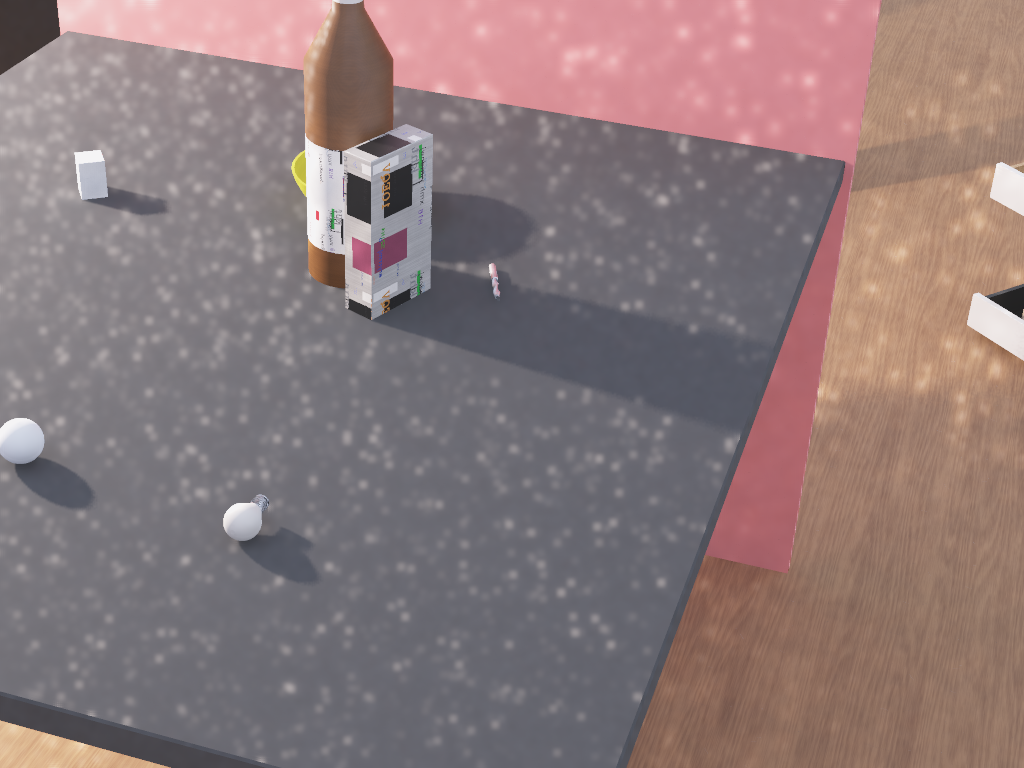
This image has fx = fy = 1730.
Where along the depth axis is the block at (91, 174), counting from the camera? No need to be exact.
Approx. 1.9 m.
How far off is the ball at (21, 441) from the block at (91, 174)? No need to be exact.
Approx. 0.5 m.
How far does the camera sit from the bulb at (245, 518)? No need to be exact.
Approx. 1.4 m.
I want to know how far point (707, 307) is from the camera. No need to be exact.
Approx. 1.8 m.
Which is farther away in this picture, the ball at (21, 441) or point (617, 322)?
Point (617, 322).
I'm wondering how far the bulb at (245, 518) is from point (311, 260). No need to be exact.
Approx. 0.5 m.
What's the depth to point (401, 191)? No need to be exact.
Approx. 1.7 m.
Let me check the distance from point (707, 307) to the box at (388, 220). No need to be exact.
Approx. 0.3 m.
